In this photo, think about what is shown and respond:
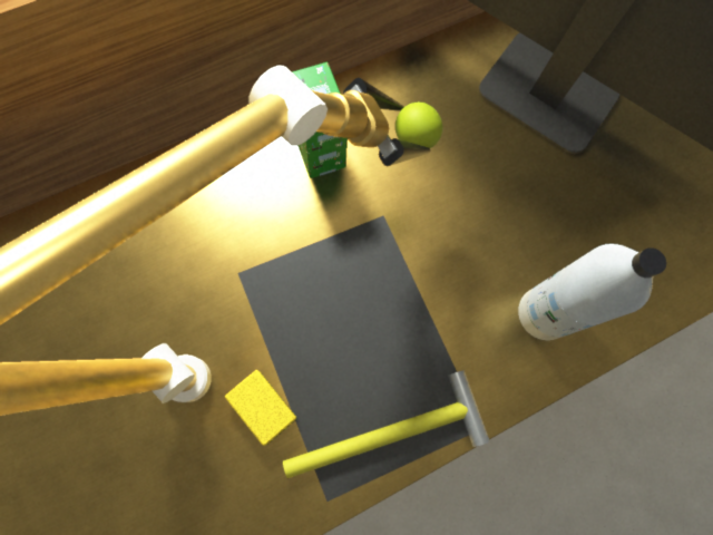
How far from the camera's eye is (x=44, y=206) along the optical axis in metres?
0.91

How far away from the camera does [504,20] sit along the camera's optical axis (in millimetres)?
925

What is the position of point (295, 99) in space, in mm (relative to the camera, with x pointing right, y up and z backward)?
(-56, 155, -510)

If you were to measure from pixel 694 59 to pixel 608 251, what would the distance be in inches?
13.45

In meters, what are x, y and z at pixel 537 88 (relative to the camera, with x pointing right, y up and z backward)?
(0.318, 0.314, -0.968)

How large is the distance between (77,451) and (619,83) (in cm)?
100.9

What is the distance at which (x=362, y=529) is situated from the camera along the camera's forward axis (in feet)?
5.35

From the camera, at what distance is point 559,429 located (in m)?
1.73

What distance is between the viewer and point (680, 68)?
0.80 m

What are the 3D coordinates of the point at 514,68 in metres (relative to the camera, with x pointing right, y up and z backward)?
(0.287, 0.362, -1.003)

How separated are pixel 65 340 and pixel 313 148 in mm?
484

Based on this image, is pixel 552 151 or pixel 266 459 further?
pixel 552 151

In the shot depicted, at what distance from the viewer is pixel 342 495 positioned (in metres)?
0.81

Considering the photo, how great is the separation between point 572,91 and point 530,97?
0.08 meters

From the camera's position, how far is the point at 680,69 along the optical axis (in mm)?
799

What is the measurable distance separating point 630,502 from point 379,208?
1.37m

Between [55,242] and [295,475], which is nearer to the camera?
[55,242]

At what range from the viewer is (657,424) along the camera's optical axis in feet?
5.74

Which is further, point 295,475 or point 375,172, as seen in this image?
point 375,172

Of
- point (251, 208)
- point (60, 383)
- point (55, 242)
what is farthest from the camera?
point (251, 208)

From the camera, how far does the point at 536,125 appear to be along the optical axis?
97.4 centimetres

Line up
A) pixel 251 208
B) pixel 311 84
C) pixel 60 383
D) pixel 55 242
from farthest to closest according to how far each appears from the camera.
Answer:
pixel 251 208 > pixel 311 84 > pixel 60 383 > pixel 55 242

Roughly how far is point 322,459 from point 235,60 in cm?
69.9
